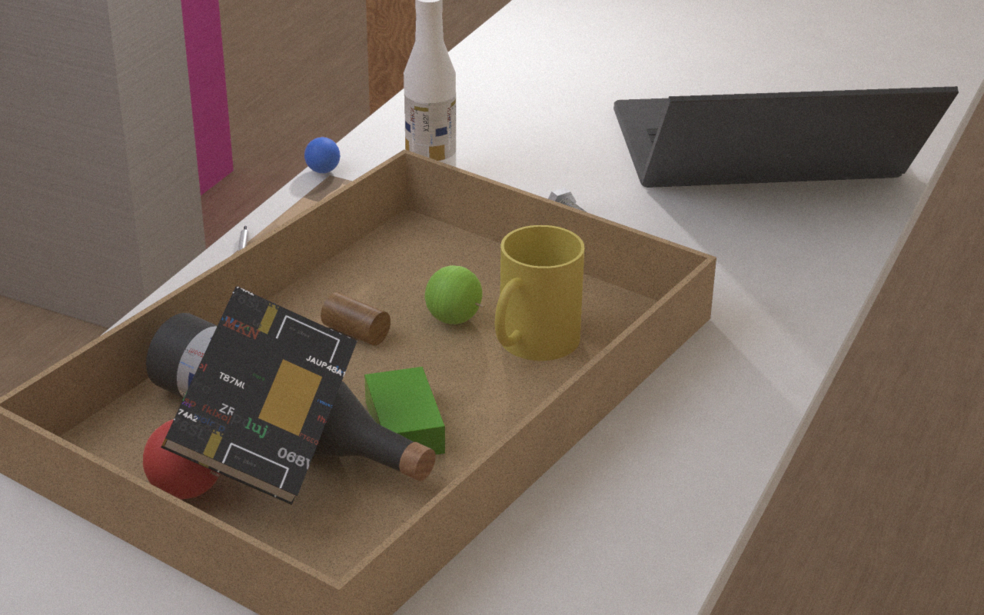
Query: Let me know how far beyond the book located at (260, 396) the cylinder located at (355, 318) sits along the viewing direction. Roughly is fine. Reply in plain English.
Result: From the viewpoint, the cylinder located at (355, 318) is farther than the book located at (260, 396) by approximately 0.2 m.
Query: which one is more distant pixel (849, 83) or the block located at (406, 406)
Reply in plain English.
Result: Of pixel (849, 83) and the block located at (406, 406), the more remote from the camera is pixel (849, 83).
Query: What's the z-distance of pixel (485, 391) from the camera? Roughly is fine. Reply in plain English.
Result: From where the picture was taken, pixel (485, 391) is about 1.6 m away.
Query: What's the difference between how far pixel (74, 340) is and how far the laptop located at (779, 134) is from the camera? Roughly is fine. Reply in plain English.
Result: Along the optical axis, pixel (74, 340) is offset behind the laptop located at (779, 134) by 1.2 m.
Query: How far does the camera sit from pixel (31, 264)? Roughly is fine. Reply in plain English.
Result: Looking through the camera, pixel (31, 264) is about 3.1 m away.
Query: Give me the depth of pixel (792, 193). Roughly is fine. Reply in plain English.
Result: Pixel (792, 193) appears at a camera distance of 1.9 m.
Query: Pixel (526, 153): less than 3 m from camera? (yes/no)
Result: yes
